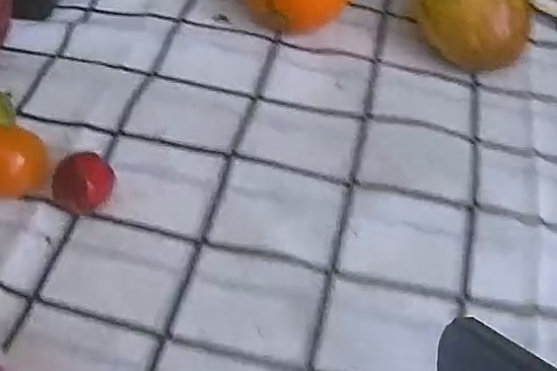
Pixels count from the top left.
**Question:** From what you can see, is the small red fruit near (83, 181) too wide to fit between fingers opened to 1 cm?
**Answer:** Yep.

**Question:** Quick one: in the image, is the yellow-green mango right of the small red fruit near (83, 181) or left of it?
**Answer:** Right.

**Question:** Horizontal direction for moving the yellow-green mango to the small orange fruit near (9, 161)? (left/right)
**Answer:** Left.

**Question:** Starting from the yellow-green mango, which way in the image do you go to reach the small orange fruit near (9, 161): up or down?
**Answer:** Down.

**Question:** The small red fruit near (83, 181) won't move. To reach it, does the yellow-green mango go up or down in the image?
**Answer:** Down.

